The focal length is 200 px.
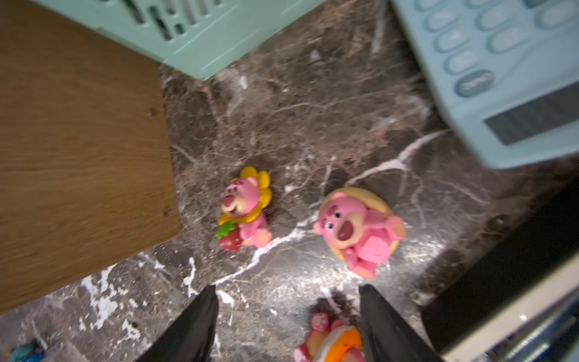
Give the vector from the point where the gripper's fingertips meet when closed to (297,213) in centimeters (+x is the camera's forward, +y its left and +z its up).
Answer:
(9.0, -0.9, 2.3)

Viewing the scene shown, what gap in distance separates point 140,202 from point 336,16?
224 mm

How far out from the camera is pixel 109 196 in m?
0.163

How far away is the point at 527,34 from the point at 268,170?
180mm

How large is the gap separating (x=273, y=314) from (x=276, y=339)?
0.025 meters

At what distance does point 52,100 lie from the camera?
136mm

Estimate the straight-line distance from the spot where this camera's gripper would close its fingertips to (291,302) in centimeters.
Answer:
11.8

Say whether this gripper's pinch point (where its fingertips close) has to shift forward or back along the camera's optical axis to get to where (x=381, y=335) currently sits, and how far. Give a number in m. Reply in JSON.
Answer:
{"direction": "back", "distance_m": 0.020}

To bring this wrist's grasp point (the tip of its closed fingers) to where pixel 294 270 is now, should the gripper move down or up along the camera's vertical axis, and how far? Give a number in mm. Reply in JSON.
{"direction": "down", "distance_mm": 28}

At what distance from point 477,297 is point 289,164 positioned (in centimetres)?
15.6

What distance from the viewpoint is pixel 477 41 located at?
0.117 metres

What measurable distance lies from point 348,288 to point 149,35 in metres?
0.232

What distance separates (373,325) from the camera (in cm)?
8.1

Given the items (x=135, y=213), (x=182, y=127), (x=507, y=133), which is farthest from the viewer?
(x=182, y=127)

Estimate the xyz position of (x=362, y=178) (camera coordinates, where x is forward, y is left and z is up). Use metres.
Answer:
(0.165, -0.061, 0.003)

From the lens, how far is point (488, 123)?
0.369 feet

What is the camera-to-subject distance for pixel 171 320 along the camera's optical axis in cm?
25.2

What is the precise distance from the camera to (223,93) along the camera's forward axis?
7.69 inches

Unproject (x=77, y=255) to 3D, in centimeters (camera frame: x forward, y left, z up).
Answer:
(14.3, 14.9, -4.9)

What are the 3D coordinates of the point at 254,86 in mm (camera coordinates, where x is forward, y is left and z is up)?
(185, 30, 81)

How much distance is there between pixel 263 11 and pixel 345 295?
0.222m

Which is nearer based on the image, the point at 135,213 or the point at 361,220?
the point at 361,220

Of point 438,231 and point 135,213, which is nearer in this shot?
point 438,231

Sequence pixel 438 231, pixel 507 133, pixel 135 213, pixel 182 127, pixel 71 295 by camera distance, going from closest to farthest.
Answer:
pixel 507 133 < pixel 438 231 < pixel 135 213 < pixel 182 127 < pixel 71 295

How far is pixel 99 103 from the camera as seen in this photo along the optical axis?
16.1cm

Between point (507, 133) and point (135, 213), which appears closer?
point (507, 133)

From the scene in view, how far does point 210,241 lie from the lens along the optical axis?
8.65 inches
